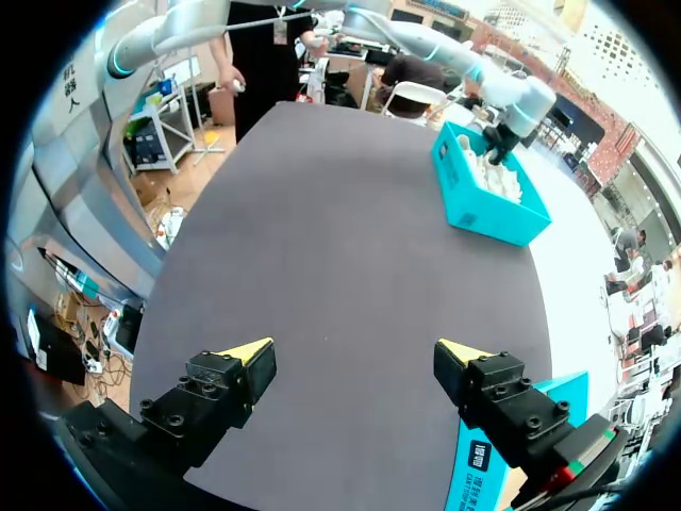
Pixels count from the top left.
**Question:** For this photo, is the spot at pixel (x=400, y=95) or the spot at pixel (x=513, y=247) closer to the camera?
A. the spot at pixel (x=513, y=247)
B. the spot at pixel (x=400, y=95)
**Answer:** A

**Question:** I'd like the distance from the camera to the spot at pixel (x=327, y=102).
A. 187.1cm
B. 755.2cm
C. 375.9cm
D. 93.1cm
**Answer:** A

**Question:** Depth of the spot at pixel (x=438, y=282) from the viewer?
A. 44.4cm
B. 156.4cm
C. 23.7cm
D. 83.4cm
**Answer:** A

